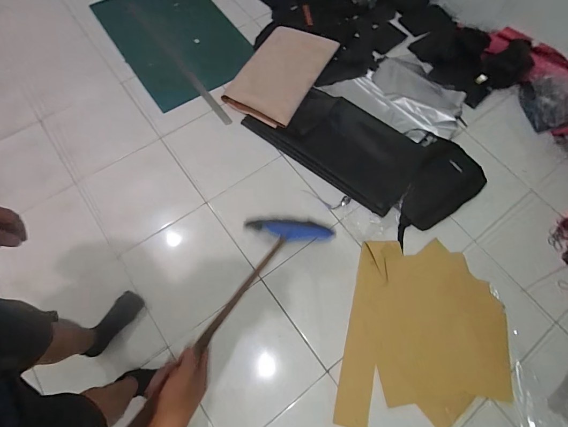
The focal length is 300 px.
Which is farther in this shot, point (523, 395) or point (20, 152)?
point (20, 152)

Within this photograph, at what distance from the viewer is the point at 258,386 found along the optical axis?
106.7 centimetres

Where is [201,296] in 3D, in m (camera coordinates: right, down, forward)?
(-0.312, 0.312, 1.144)

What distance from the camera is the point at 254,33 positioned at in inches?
62.81

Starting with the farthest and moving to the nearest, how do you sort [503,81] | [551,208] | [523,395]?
[503,81] > [551,208] > [523,395]

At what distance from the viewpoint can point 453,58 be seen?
155.8 cm

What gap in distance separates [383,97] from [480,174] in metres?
0.553

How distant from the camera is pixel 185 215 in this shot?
1258mm

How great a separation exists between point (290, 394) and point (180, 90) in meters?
1.419

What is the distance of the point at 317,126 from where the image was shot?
1378 mm

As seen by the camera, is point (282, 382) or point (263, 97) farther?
point (263, 97)

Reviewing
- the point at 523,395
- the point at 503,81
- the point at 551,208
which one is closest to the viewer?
the point at 523,395

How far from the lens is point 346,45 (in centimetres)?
161.3

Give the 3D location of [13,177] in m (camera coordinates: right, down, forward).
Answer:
(-1.143, -0.150, 1.281)

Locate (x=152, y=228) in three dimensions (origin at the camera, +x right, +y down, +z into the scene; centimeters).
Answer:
(-53.7, 6.2, 123.9)

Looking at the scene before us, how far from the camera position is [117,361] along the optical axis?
3.366ft

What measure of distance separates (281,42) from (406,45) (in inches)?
26.46

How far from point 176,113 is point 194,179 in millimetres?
358

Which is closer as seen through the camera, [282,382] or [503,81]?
[282,382]

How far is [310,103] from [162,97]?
2.383ft

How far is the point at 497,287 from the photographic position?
3.824 feet

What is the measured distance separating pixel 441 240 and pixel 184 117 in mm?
1256

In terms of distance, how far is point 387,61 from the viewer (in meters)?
1.544
